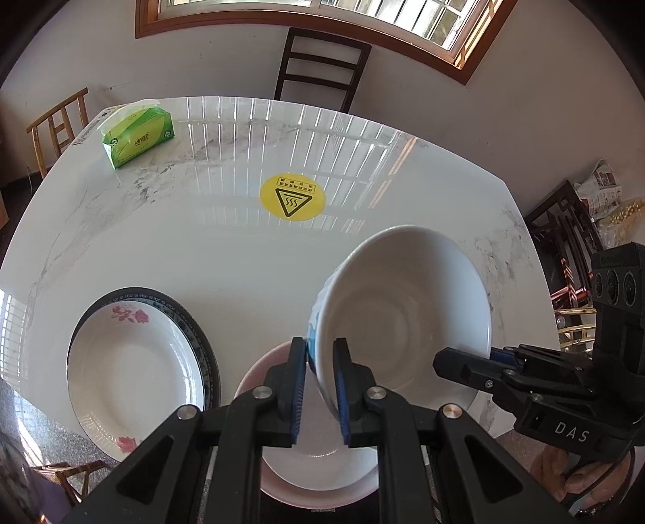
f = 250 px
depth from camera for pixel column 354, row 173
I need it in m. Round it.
Pixel column 354, row 173 sits 0.41 meters from the camera.
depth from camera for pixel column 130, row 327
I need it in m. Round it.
Pixel column 130, row 327 has a depth from the camera of 0.21 meters.
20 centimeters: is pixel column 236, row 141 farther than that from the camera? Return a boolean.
True
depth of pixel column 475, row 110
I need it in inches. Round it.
The distance between the lens and pixel column 475, row 110 is 35 inches.
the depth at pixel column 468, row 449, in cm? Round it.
The camera is separated from pixel column 468, row 449 by 5 centimeters.
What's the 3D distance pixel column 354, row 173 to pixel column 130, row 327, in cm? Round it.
A straight line from pixel column 354, row 173 to pixel column 130, row 327 would be 42 centimeters long.
